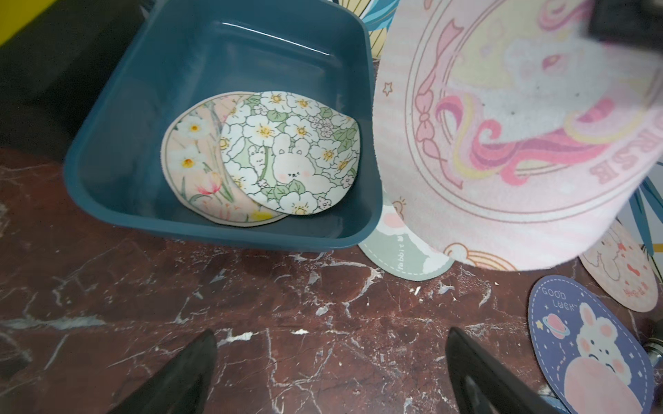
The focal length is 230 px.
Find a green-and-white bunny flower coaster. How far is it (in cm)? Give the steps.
Pixel: (291, 138)
Edges: (225, 123), (353, 182)
Size in the image = √((353 − 225)² + (182 − 123)²) = 141 px
Actual size ≈ 16.8 cm
Depth = focal length × actual size ÷ size in the image = 230 × 16.8 ÷ 141 = 27.4 cm
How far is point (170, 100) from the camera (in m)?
0.27
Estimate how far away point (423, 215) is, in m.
0.15
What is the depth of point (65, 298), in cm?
18.8
